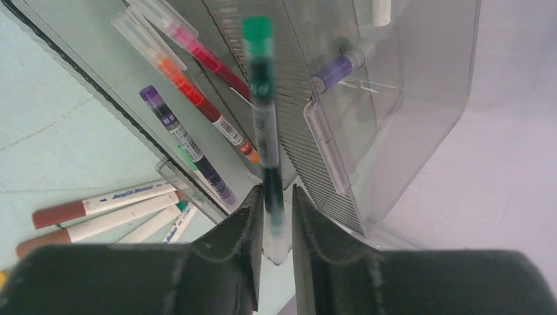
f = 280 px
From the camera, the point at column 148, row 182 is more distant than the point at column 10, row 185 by 67 millimeters.
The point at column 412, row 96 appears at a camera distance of 294 millimeters.
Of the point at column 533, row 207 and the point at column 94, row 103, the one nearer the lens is the point at column 94, row 103.
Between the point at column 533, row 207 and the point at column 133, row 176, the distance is 502 millimeters.
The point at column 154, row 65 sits 163 millimeters from the camera.
